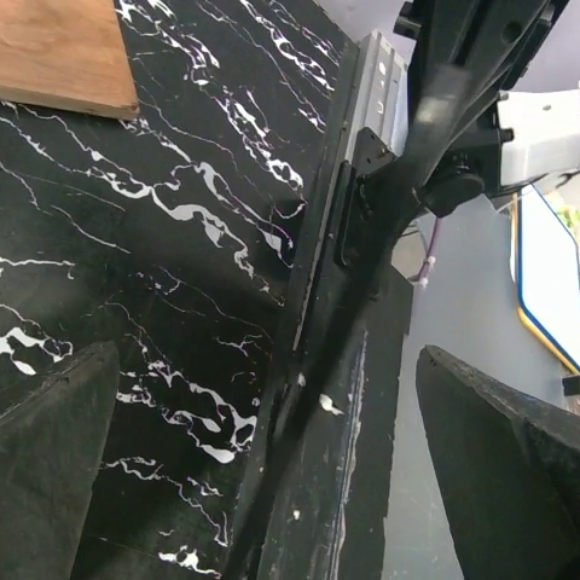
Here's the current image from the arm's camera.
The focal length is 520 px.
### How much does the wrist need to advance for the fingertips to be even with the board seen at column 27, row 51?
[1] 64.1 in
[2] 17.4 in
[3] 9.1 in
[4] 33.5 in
[3]

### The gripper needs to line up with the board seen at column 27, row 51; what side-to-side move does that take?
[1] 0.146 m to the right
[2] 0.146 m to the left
[2]

